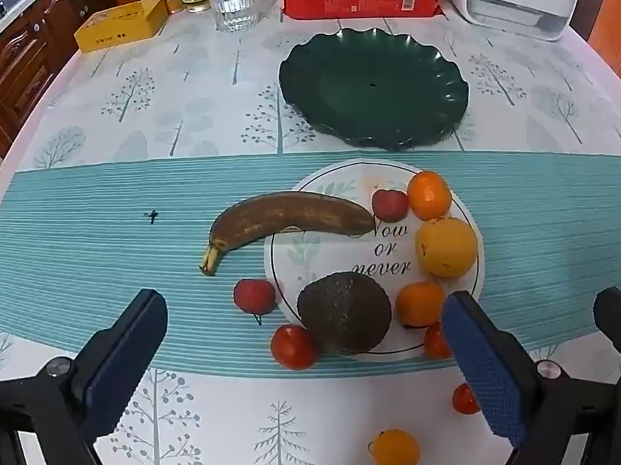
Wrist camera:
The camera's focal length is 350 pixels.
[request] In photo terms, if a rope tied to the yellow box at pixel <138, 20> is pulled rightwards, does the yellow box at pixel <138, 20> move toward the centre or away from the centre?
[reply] Toward the centre.
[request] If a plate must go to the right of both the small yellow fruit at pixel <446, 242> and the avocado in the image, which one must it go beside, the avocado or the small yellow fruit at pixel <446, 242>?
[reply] The small yellow fruit.
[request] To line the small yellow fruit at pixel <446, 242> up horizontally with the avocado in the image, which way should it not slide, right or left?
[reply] Right.
